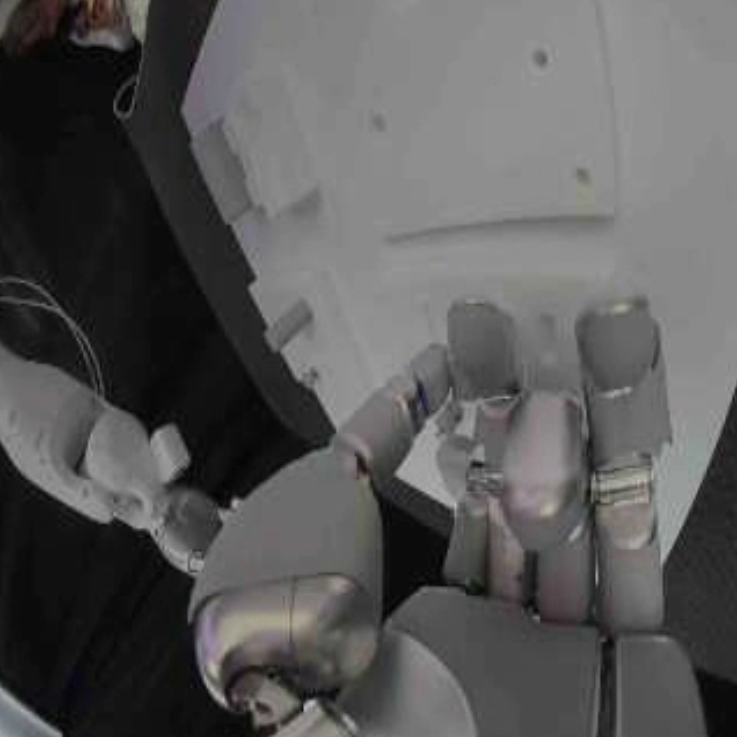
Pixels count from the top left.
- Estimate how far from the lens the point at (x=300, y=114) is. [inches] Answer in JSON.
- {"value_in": 5.7}
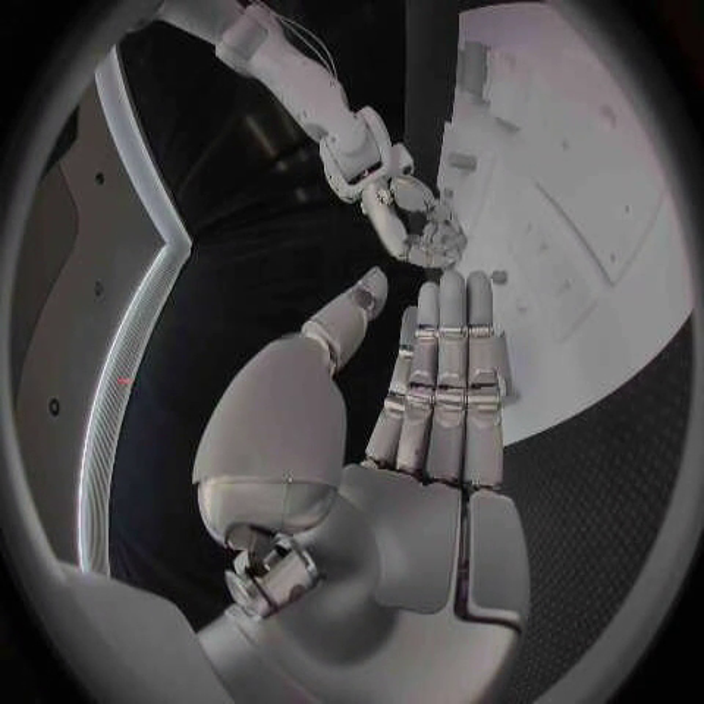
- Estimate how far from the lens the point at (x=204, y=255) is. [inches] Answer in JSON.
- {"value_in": 43.7}
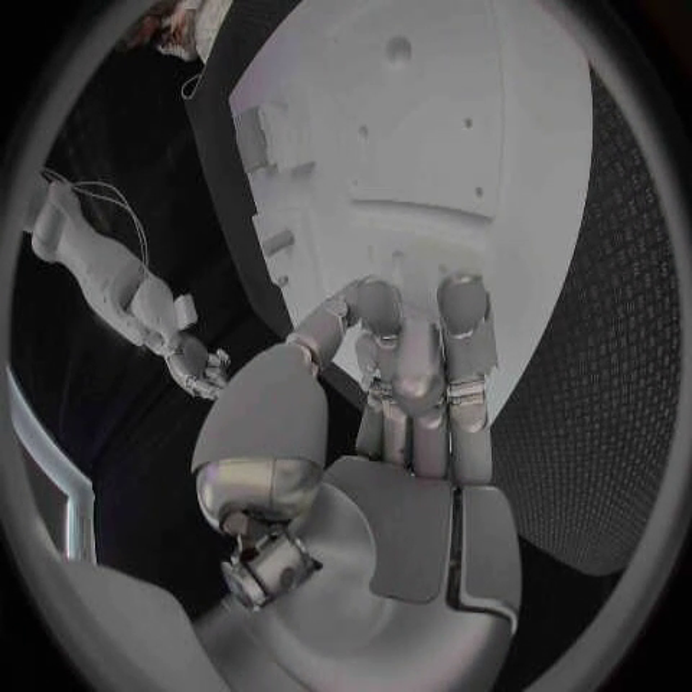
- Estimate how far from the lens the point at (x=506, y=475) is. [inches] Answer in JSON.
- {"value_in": 6.6}
